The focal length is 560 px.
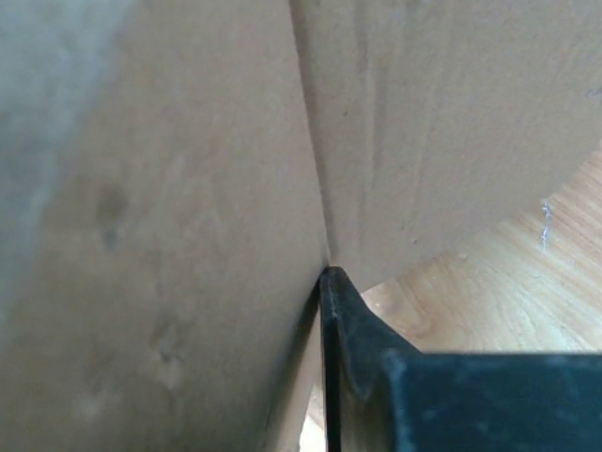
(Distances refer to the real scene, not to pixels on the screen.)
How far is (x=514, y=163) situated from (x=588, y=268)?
7.3 centimetres

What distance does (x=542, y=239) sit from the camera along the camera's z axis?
0.214 metres

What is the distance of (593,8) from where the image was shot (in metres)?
0.114

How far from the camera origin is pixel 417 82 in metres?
0.101

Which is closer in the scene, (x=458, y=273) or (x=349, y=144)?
(x=349, y=144)

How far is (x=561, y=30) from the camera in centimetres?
11.3

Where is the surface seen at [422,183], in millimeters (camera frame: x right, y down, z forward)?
(30, -11, 138)

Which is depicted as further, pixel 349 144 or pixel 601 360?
pixel 349 144

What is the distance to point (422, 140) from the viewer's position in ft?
0.393

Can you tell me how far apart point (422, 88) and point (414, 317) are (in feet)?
0.443

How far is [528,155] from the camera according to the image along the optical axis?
0.163 meters

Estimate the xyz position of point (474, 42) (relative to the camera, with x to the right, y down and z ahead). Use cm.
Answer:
(3.2, -3.4, 10.0)

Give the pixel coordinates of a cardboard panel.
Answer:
(206, 157)

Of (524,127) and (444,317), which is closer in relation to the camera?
(524,127)

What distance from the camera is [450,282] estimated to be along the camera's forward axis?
0.722ft

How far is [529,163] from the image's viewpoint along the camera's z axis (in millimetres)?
171

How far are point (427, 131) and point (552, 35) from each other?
3.3cm
